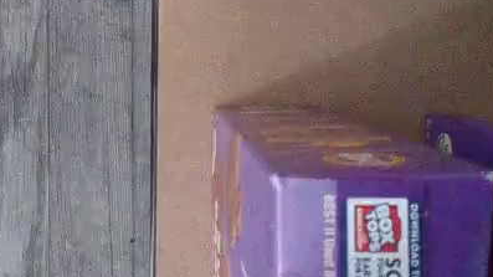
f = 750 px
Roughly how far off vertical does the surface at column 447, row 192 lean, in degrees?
88°
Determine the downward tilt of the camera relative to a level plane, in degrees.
82°
